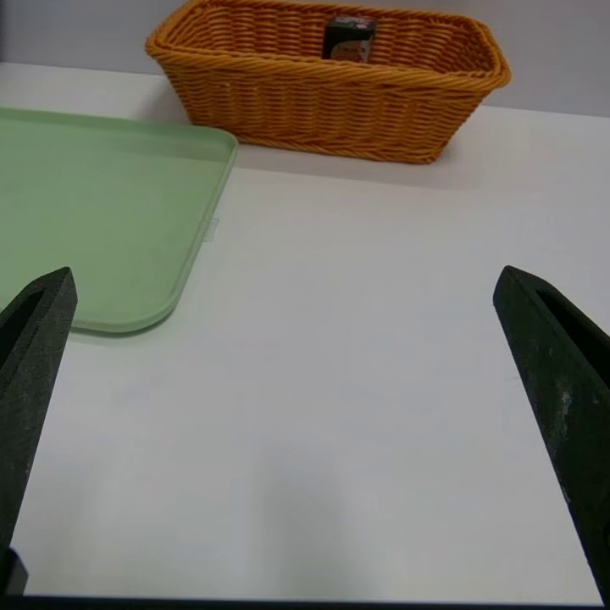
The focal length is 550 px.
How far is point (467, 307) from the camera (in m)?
0.340
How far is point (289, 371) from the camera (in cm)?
29.7
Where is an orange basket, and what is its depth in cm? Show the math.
Pixel: (379, 111)
Opposite edges: (163, 68), (490, 92)
Size in the image = sqrt((490 - 163)^2 + (92 - 68)^2) = 328 px
Physical size ≈ 25.5 cm
Depth = focal length * physical size / size in the image = 550 * 25.5 / 328 = 42.8 cm
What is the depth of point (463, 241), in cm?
39.6
